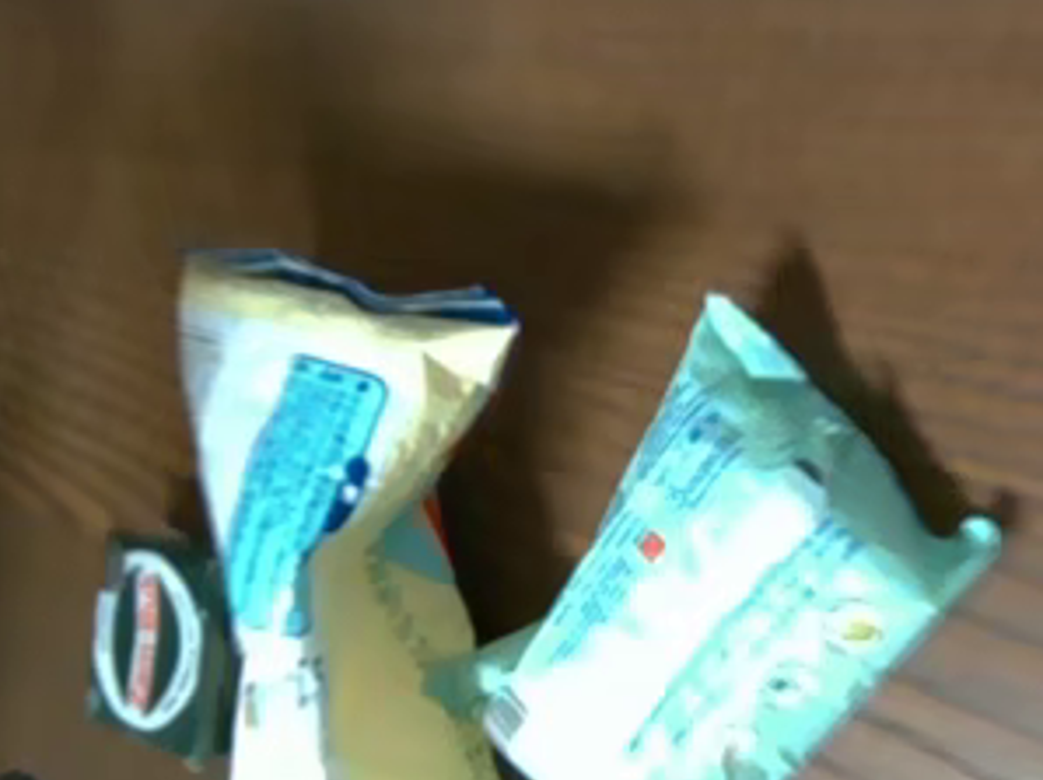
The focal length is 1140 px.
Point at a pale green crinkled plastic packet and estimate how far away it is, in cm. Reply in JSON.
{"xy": [761, 589], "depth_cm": 22.2}
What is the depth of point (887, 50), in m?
0.242
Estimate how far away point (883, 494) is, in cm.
22.4
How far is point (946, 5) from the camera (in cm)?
23.5
